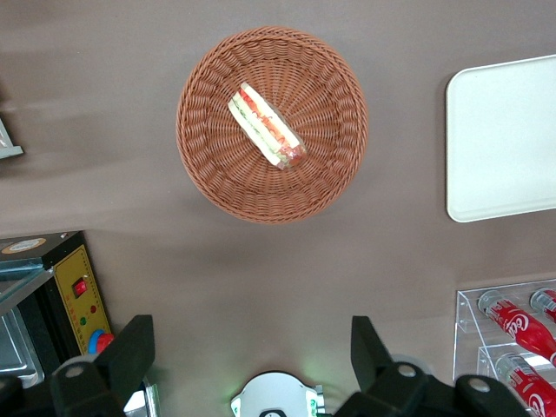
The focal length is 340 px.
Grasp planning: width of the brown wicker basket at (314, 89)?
28.8 cm
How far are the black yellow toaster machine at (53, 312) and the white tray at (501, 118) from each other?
79.1 cm
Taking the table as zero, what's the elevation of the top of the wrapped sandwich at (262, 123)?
13.2 cm
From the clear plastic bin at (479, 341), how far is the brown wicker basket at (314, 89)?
62.0 cm
